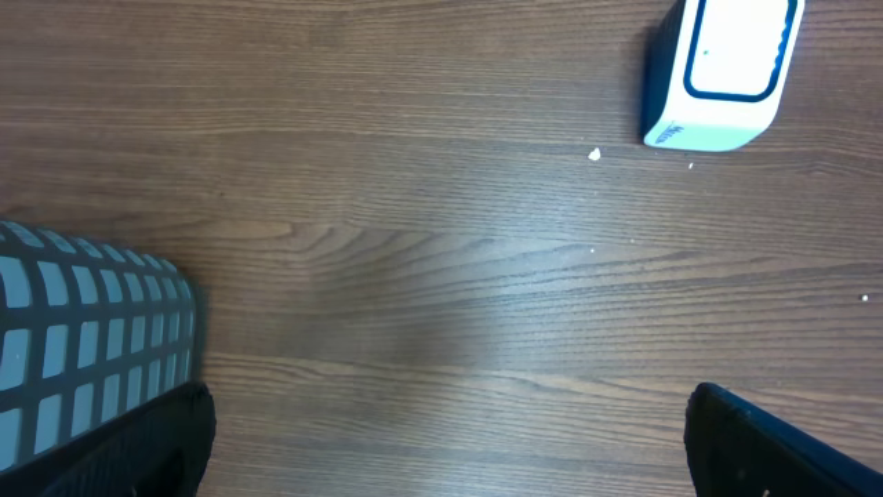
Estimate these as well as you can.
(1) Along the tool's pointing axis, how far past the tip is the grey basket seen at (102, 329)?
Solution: 13.9cm
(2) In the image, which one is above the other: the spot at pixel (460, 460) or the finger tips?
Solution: the finger tips
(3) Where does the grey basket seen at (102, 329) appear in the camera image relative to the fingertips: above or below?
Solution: above
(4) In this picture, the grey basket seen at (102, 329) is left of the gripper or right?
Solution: left
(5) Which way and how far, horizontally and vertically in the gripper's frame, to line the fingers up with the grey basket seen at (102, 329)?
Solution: left: 19.7cm and down: 8.1cm
